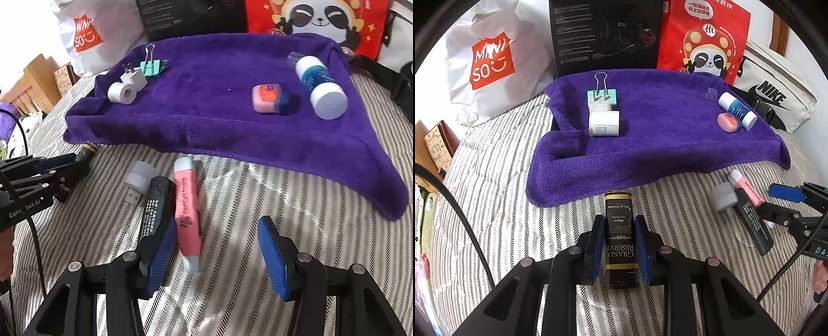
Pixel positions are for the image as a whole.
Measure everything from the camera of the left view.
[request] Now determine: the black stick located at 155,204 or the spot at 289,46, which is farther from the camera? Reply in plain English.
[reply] Checking the black stick located at 155,204 against the spot at 289,46, the farther from the camera turns out to be the spot at 289,46.
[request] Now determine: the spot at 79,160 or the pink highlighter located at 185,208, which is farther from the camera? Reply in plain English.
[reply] Checking the spot at 79,160 against the pink highlighter located at 185,208, the farther from the camera turns out to be the spot at 79,160.
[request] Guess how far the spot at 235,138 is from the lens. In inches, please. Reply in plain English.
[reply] The z-distance from the camera to the spot at 235,138 is 5.2 inches.
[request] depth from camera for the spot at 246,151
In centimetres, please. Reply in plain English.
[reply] Measured from the camera, the spot at 246,151 is 14.1 centimetres away.
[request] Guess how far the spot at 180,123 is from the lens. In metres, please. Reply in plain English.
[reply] In this image, the depth of the spot at 180,123 is roughly 0.140 metres.
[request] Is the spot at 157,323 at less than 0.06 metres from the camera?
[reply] No.
